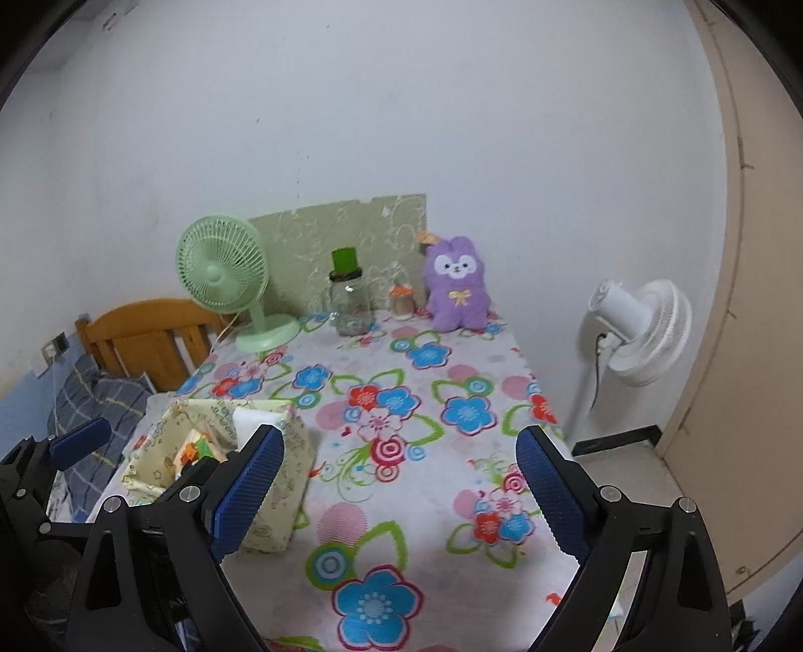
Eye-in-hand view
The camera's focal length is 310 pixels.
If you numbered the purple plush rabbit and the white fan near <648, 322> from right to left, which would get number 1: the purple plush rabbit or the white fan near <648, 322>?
The white fan
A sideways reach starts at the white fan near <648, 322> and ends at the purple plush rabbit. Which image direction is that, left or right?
Left
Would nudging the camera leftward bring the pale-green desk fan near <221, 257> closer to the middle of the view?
Yes
